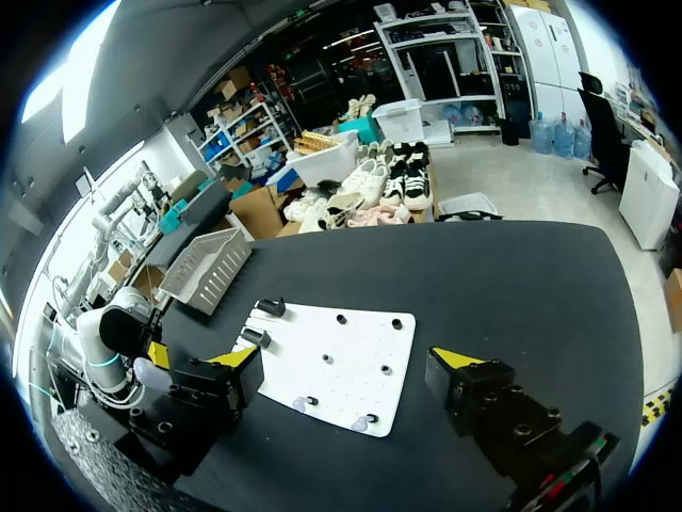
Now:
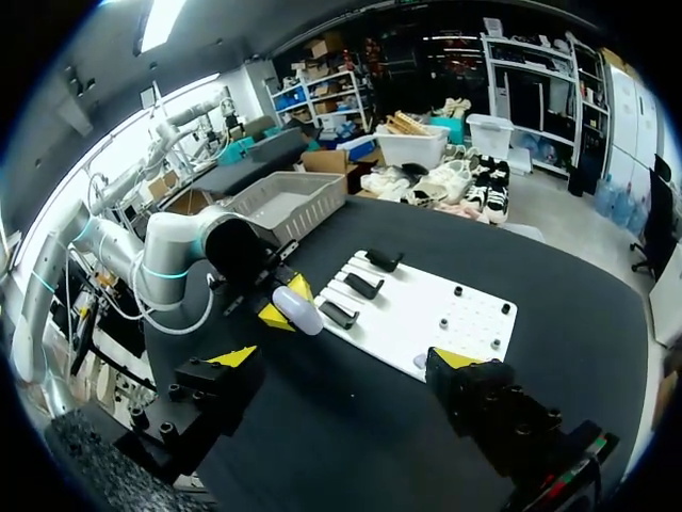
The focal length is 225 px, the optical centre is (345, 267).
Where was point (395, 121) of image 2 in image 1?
[304, 141]
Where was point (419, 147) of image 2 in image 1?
[331, 160]
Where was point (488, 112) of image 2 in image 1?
[403, 97]
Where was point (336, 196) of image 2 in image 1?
[239, 249]
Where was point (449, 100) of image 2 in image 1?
[351, 102]
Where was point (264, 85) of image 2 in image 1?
[189, 140]
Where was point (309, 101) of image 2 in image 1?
[233, 144]
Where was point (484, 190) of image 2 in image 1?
[400, 180]
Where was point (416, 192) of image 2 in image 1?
[329, 210]
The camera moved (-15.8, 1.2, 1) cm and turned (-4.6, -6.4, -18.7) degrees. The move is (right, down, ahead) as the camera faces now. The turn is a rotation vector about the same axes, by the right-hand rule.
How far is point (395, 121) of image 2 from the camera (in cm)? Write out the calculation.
Match in image 1: (304, 141)
Lens distortion: too large to triangulate
Depth by eye ≈ 117.4 cm
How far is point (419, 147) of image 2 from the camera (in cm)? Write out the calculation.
Match in image 1: (331, 160)
Lens distortion: too large to triangulate
Depth by eye ≈ 106.5 cm
